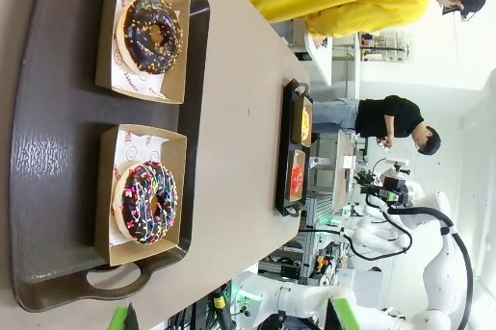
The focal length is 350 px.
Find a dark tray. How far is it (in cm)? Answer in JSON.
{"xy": [62, 113], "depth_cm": 29.6}
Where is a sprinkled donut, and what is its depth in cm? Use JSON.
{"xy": [147, 180], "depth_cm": 37.1}
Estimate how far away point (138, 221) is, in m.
0.359
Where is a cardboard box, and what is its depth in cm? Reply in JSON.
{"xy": [126, 252], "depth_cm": 37.5}
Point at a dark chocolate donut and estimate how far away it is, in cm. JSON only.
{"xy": [152, 57], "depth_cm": 34.7}
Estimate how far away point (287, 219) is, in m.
1.077
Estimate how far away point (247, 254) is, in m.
0.792
